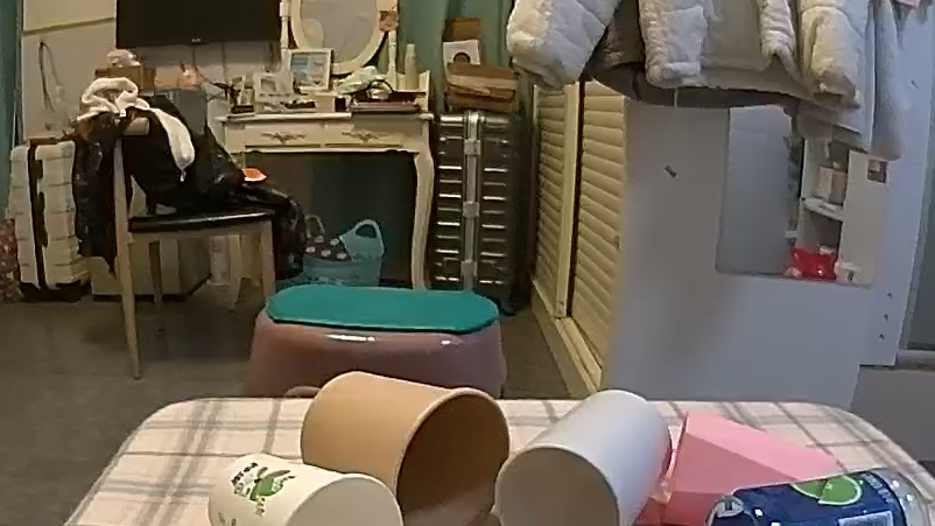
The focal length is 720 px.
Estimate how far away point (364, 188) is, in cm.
260.3
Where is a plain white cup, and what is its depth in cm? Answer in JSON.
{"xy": [575, 490], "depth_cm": 33.5}
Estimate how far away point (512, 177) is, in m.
2.36
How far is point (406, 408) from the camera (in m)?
0.35
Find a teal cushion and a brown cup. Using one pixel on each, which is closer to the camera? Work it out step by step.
Teal cushion: pixel (335, 306), depth ≈ 96.0 cm
Brown cup: pixel (438, 490), depth ≈ 41.3 cm
Depths: 41.3 < 96.0
Closer: brown cup
